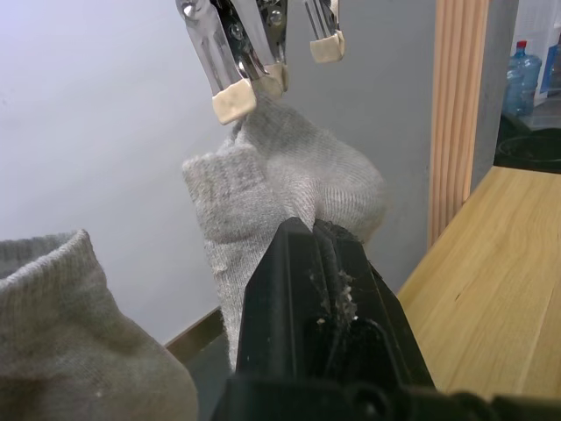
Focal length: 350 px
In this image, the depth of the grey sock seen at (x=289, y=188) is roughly 11 centimetres.
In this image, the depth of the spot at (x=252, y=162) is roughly 11 centimetres.
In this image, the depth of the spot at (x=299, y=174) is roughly 12 centimetres.
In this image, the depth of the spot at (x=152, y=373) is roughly 15 centimetres.
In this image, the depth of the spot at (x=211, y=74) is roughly 13 centimetres.
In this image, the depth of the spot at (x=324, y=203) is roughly 11 centimetres.
